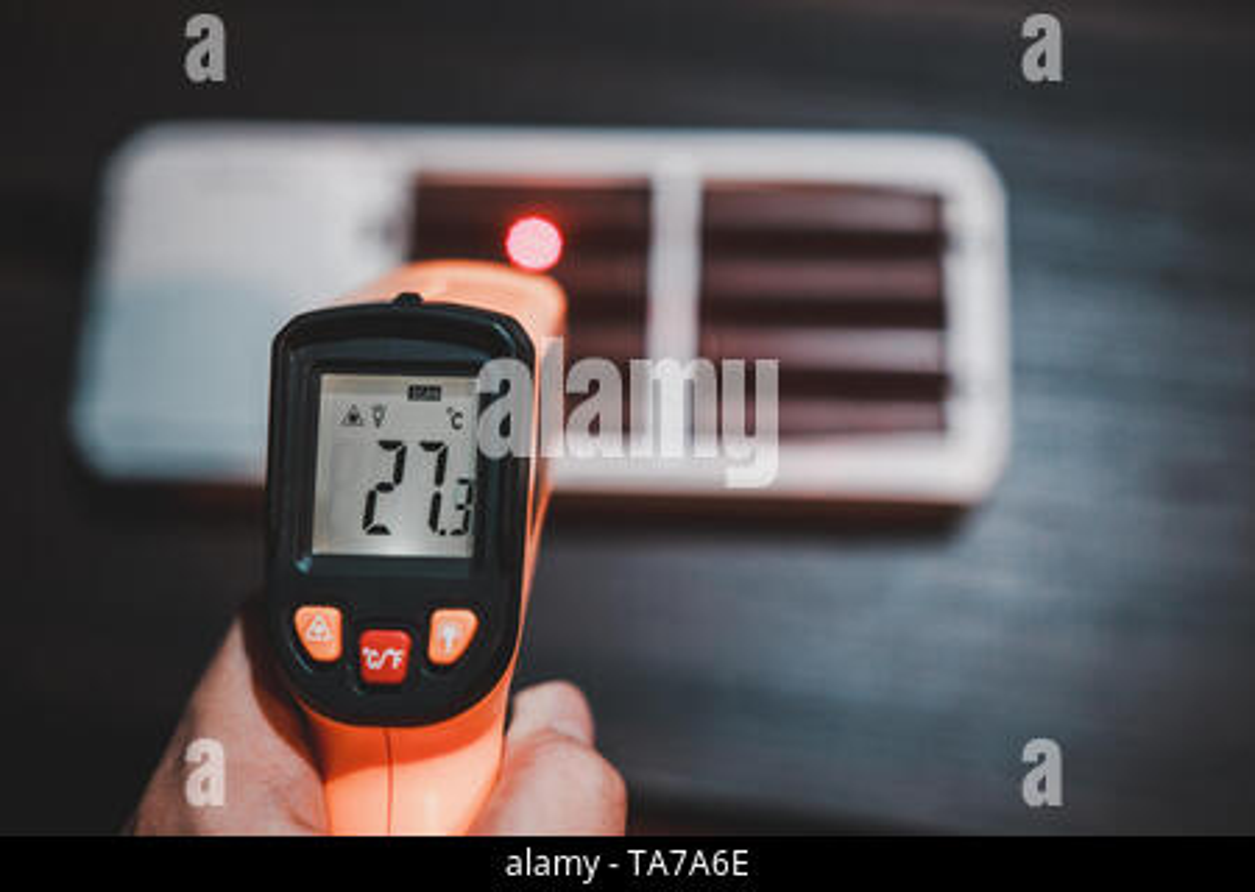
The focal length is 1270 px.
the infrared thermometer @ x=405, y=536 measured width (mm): 46
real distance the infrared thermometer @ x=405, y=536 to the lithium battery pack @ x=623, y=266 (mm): 123
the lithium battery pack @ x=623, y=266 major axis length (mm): 230
